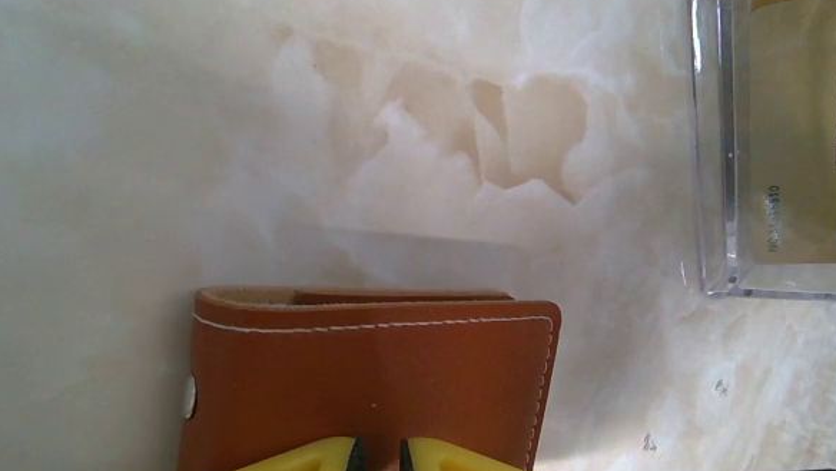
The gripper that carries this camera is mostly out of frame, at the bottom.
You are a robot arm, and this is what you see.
end effector lateral offset to the yellowish credit card at (802, 125) ... right by 12.6 centimeters
axial distance tip to the card holder at (371, 368) ... 0.5 centimeters
jaw alignment to the card holder at (371, 368) ... left by 0.2 centimeters and up by 1.6 centimeters
